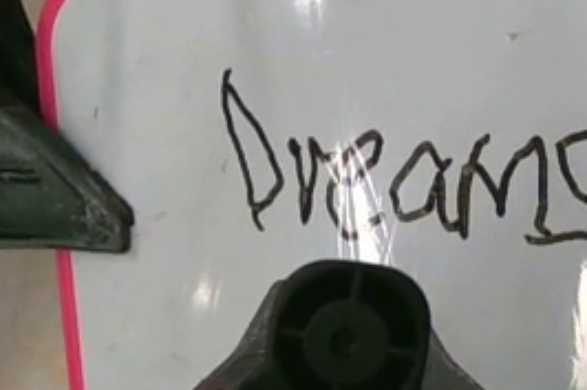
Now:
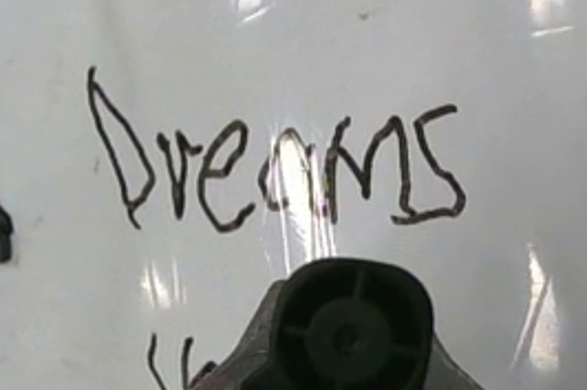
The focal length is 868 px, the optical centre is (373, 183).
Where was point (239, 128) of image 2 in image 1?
[374, 138]
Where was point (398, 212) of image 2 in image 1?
[532, 232]
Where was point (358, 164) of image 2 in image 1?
[495, 181]
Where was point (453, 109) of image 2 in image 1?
out of view
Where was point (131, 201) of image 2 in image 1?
[256, 203]
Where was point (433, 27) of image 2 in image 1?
[583, 51]
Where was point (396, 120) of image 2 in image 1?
[537, 140]
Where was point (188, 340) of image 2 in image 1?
hidden
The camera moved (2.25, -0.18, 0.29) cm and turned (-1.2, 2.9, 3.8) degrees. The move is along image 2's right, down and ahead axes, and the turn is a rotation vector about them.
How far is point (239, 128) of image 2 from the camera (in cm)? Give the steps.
Same point in image 1: (374, 138)
Lens distortion: small
With the camera's turn undone = (374, 138) rotated by (1.2, -2.9, -3.8) degrees = (326, 121)
Parallax in x = 326 − 239 = 87 px
Pixels from centre = 326 − 373 = -47 px
Depth = (focal length × move right − pixels from centre × move ahead) ÷ parallax = (868 × 2.25 − (-47) × 0.29) ÷ 87 = (1953 − (-13.63)) ÷ 87 = 1966.63 ÷ 87 = 22.6 cm
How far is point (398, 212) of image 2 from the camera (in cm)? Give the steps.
Same point in image 1: (532, 232)
Lens distortion: small
With the camera's turn undone = (532, 232) rotated by (1.2, -2.9, -3.8) degrees = (489, 204)
Parallax in x = 489 − 398 = 91 px
Pixels from centre = 489 − 373 = 116 px
Depth = (focal length × move right − pixels from centre × move ahead) ÷ parallax = (868 × 2.25 − 116 × 0.29) ÷ 91 = (1953 − 33.64) ÷ 91 = 1919.36 ÷ 91 = 21.1 cm
